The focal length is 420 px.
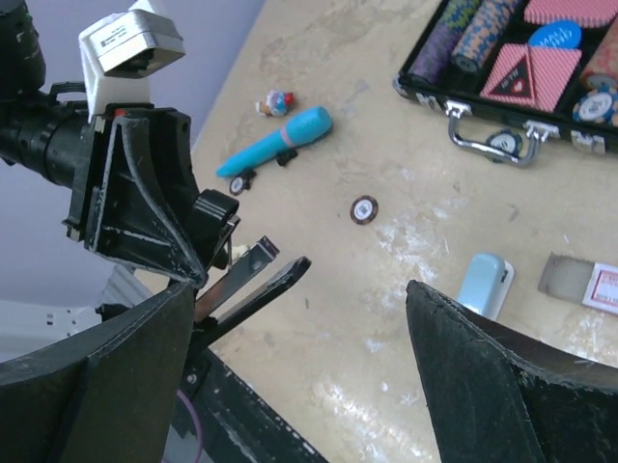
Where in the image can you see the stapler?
[266, 282]

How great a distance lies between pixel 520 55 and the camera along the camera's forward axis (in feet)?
1.49

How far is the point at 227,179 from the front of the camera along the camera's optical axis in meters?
0.75

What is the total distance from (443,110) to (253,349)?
15.85 inches

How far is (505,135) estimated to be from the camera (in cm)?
46.1

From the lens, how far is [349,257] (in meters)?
0.54

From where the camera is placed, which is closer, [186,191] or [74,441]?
[74,441]

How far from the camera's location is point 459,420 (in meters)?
0.10

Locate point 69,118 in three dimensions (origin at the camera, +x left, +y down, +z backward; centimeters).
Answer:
(16.9, -8.0, -29.1)

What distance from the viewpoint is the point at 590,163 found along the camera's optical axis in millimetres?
405

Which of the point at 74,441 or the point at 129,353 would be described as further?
the point at 129,353

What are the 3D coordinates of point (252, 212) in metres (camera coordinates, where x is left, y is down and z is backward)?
(0.092, -0.030, -0.681)

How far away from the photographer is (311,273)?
0.57 m

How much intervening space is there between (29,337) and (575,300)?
0.60 metres

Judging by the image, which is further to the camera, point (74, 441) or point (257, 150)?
point (257, 150)

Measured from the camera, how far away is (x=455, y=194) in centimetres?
47.9

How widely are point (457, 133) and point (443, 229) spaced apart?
112 millimetres

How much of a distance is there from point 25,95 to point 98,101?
7.1cm
